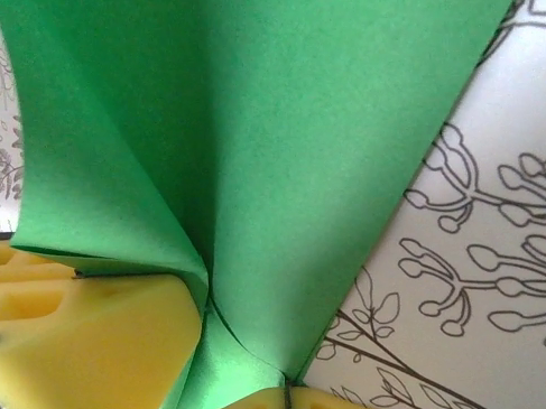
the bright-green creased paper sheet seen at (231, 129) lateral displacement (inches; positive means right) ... -0.4
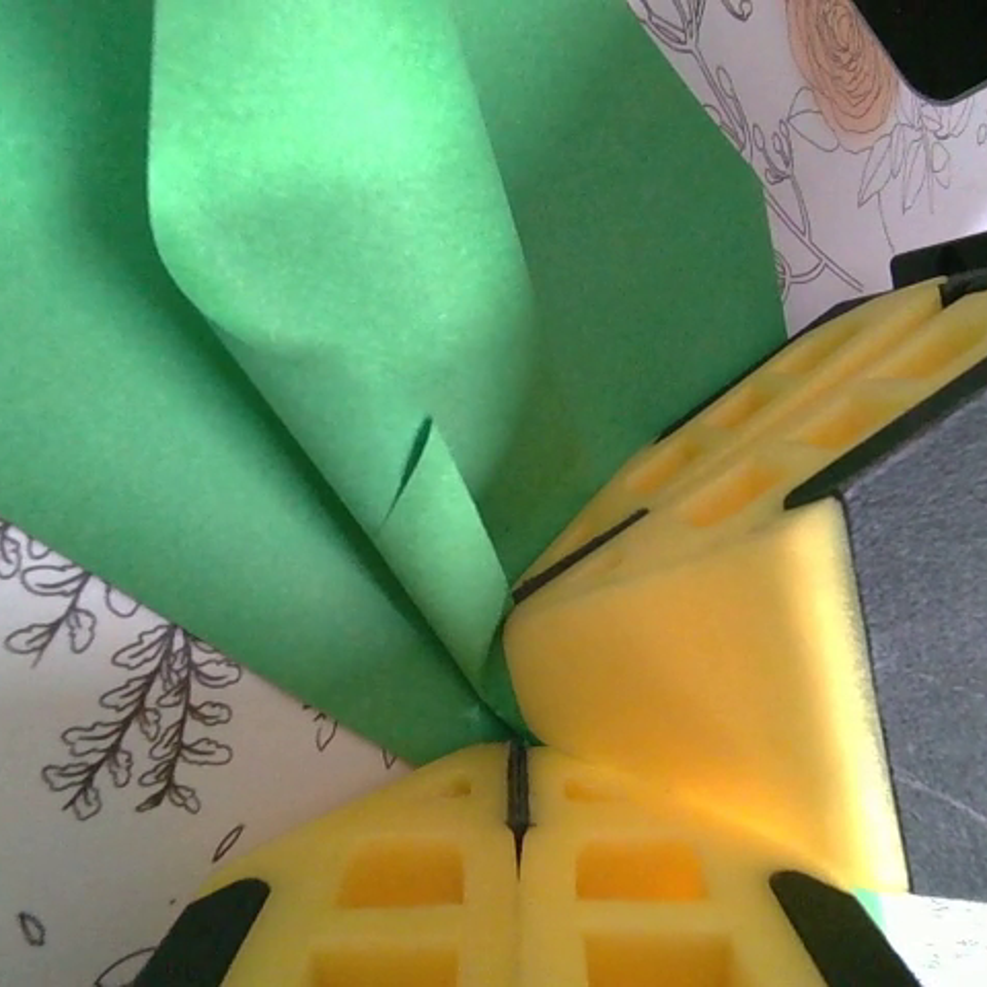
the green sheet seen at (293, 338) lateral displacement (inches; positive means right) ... -0.8
